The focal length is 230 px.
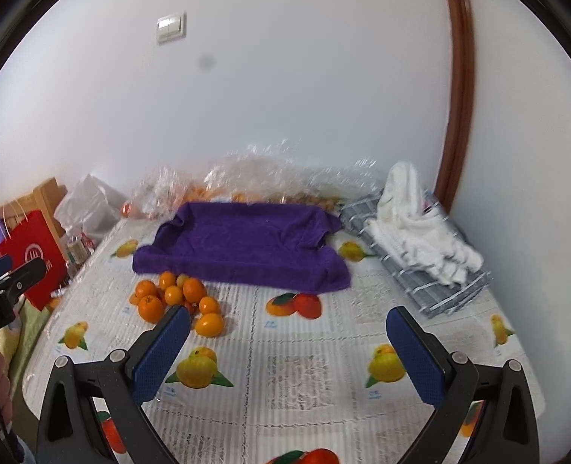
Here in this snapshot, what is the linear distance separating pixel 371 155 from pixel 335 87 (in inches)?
8.27

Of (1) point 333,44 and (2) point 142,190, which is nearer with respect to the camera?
(1) point 333,44

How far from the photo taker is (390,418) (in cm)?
18.1

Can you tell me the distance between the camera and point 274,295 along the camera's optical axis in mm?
353

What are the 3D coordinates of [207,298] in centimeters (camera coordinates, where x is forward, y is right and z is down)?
(31.3, -11.3, 9.6)

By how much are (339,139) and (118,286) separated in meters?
0.617

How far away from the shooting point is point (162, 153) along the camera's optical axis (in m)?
0.590

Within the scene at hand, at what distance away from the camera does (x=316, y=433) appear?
7.01 inches

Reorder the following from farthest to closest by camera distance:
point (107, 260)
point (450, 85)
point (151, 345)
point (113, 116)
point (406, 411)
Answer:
point (113, 116), point (450, 85), point (107, 260), point (406, 411), point (151, 345)

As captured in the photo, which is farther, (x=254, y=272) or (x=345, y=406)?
(x=254, y=272)

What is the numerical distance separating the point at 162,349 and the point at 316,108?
0.592 m

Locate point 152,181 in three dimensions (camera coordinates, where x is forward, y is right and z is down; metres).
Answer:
(0.532, -0.351, -0.135)

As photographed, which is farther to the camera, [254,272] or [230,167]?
[230,167]

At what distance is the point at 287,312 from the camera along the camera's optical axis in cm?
32.6

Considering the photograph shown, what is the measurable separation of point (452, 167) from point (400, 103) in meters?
0.248

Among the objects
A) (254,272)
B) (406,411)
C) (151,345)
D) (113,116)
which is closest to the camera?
(151,345)

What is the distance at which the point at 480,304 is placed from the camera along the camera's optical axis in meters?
0.306

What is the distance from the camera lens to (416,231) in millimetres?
368

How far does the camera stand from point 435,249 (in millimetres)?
342

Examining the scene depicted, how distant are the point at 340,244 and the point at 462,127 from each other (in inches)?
20.07

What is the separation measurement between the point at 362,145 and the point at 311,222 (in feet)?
0.896

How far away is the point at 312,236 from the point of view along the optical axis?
45.4 centimetres

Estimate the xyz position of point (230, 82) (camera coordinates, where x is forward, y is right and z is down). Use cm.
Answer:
(49.0, -14.1, -38.3)
